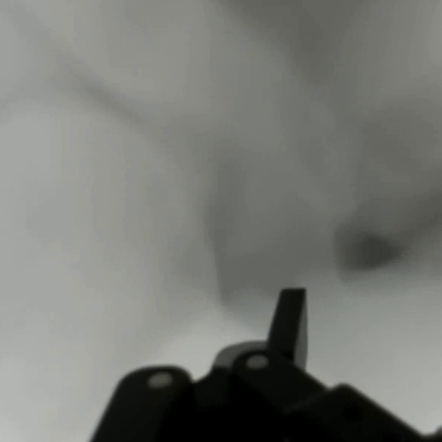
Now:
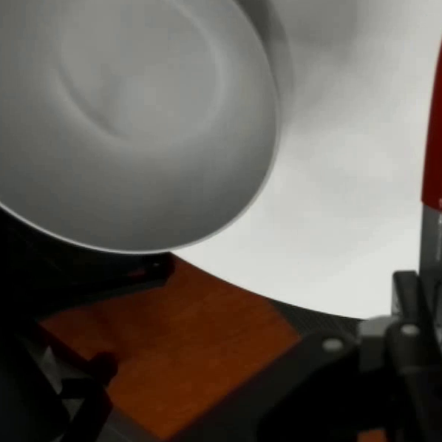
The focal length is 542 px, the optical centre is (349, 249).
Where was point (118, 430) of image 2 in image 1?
out of view
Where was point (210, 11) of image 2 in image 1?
out of view
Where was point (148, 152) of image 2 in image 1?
out of view
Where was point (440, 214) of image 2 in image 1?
moved
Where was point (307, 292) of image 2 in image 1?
out of view
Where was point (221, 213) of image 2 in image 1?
out of view
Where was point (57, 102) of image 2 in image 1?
out of view
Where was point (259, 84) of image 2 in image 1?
out of view
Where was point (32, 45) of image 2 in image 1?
out of view
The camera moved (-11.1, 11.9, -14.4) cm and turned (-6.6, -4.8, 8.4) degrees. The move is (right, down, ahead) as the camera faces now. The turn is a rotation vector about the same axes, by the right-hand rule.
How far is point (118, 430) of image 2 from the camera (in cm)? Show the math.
Match in image 1: out of view, so can't triangulate
Depth ≈ 167.9 cm
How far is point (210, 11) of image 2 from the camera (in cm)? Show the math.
Match in image 1: out of view, so can't triangulate
Depth ≈ 28.8 cm
